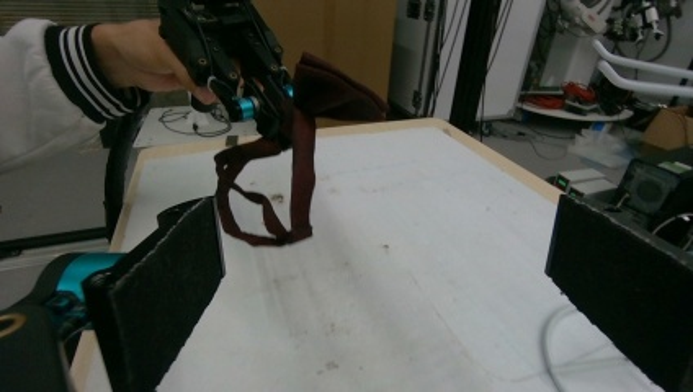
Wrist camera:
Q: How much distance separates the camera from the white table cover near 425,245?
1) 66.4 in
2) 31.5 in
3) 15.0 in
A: 3
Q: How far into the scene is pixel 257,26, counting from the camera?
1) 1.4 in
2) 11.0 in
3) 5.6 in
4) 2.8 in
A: 2
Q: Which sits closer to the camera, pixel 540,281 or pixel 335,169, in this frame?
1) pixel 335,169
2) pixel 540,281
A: 2
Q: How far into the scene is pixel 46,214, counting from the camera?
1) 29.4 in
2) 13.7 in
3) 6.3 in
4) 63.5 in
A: 4
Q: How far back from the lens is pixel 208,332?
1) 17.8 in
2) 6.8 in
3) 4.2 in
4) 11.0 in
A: 4
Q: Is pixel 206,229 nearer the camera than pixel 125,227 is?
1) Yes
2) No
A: 1
